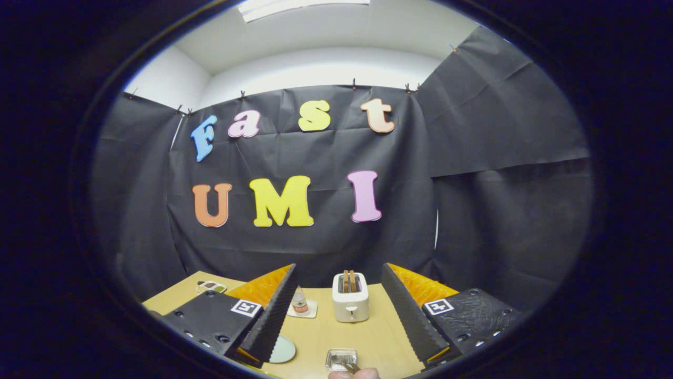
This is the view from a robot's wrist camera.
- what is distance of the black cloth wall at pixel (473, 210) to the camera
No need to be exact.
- 0.54 m
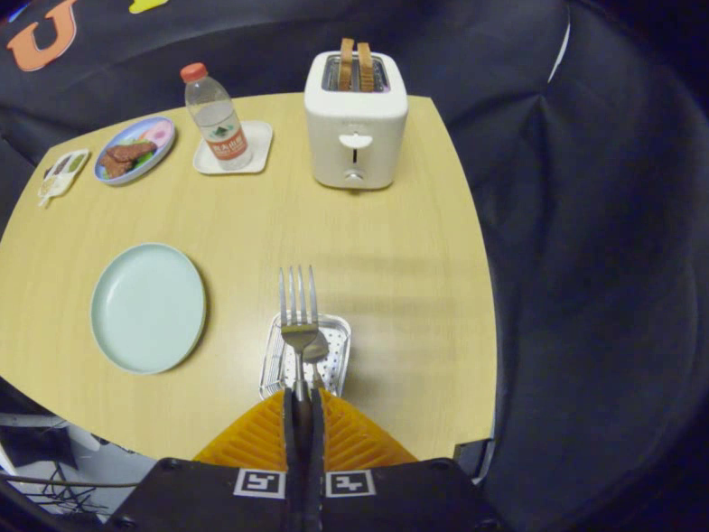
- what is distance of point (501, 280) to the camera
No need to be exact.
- 0.79 m
